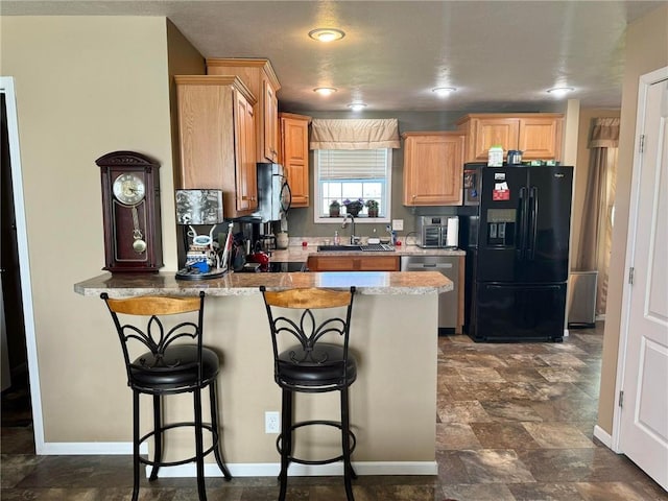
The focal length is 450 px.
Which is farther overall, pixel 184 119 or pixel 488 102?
pixel 488 102

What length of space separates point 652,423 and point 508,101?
337 cm

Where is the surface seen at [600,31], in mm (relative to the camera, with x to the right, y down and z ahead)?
(1574, -1291, 2658)

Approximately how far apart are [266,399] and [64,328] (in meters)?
1.25

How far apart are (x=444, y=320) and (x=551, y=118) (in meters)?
2.38

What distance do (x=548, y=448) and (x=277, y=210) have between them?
2.47m

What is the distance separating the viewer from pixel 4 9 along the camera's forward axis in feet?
7.45

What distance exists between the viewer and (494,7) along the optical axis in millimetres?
2303

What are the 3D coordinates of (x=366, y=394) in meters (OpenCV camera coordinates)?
(0.17, 0.76, 2.38)

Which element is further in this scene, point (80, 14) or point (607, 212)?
point (607, 212)

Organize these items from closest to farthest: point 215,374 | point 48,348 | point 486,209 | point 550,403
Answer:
1. point 215,374
2. point 48,348
3. point 550,403
4. point 486,209

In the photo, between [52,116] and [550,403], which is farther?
[550,403]

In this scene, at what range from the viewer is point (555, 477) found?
241cm

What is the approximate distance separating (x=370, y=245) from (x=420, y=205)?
28.6 inches

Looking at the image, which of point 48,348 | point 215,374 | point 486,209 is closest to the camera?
point 215,374

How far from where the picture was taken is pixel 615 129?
16.6 feet

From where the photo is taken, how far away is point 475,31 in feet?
8.64

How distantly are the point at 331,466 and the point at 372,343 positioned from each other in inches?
27.6

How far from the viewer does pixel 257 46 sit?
2838 mm

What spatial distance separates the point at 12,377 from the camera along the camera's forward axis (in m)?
3.53

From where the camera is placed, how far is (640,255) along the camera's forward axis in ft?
7.99

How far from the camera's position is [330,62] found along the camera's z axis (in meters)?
3.18

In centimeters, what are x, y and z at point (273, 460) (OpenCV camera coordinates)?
(-32, 112, 241)
